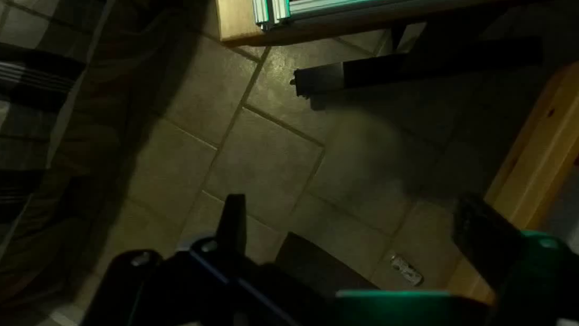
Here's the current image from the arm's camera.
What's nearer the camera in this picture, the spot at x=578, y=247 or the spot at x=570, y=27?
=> I'd say the spot at x=578, y=247.
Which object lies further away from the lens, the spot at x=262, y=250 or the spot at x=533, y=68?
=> It's the spot at x=262, y=250.
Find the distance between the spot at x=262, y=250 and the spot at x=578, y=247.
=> 91.5 centimetres or so.
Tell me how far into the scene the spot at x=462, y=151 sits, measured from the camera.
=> I'd say 112.8 centimetres.
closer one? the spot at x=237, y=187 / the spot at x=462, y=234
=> That would be the spot at x=462, y=234.
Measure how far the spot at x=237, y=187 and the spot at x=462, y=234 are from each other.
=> Just about 116.2 centimetres.
